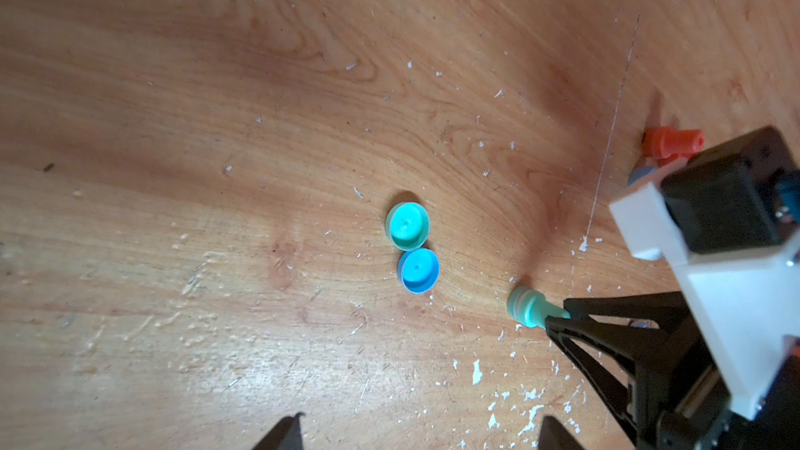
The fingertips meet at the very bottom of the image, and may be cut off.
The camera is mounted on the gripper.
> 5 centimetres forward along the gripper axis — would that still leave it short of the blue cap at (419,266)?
Yes.
